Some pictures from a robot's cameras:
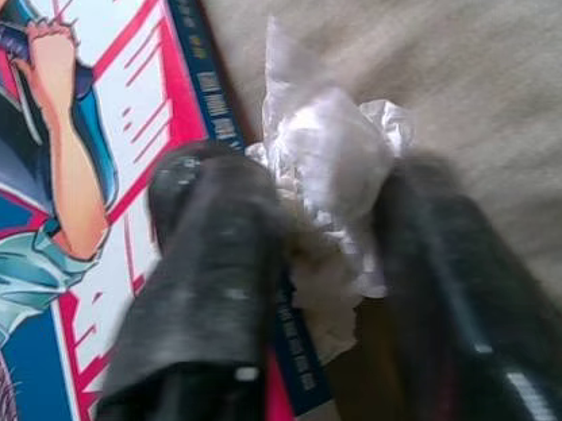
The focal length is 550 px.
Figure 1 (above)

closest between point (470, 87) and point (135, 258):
Point (470, 87)
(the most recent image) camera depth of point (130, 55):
12.3 cm
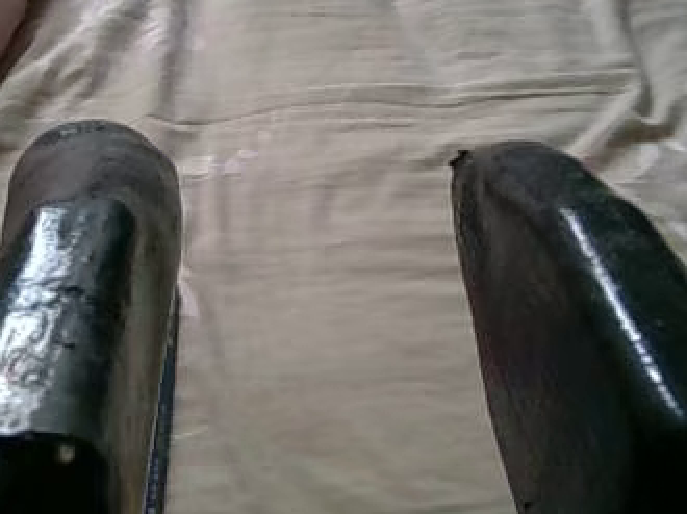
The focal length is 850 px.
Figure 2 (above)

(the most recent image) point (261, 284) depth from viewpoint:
43.8 cm
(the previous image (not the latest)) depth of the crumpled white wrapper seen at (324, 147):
10.0 cm
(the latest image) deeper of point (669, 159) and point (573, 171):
Point (669, 159)
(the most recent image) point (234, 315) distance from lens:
42.4 cm
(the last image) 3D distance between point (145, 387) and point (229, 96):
47.0 cm
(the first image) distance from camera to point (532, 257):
9.4 cm
